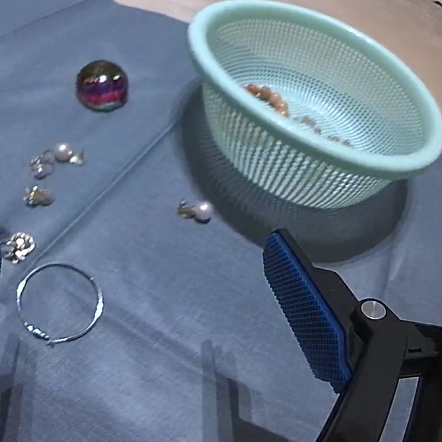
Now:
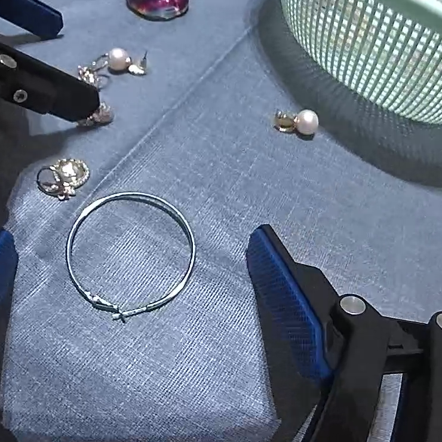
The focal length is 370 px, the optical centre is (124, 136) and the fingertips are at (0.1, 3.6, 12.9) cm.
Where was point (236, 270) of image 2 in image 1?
[130, 320]
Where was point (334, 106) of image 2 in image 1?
[234, 193]
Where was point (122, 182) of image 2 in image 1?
[56, 253]
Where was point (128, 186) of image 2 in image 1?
[60, 256]
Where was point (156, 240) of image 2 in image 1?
[76, 295]
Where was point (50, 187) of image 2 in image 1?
[7, 254]
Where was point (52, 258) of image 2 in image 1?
[7, 303]
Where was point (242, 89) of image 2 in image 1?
[158, 180]
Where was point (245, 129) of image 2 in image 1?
[153, 215]
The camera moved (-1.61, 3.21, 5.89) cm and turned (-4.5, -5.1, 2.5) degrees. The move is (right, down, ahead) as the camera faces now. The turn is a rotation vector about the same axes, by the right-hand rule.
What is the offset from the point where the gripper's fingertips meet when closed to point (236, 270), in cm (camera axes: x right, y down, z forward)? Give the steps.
Same point in image 1: (130, 320)
Lens distortion: too large to triangulate
Estimated depth ~ 11.4 cm
Right of the camera ~ 3.8 cm
Down from the camera ~ 4.5 cm
Offset = (right, down, depth) - fingertips = (3.8, 4.5, 11.4) - (0.1, 3.6, 12.9) = (3.7, 0.9, -1.5) cm
If I closed now, would that point be between the fingertips? maybe
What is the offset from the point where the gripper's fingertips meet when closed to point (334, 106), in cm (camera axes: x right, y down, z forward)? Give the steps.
Same point in image 1: (234, 193)
Lens distortion: too large to triangulate
Estimated depth ~ 16.9 cm
Right of the camera ~ 10.9 cm
Down from the camera ~ -1.6 cm
Offset = (right, down, depth) - fingertips = (10.9, -1.6, 16.9) - (0.1, 3.6, 12.9) = (10.8, -5.2, 4.0) cm
If I closed now, would that point be between the fingertips? no
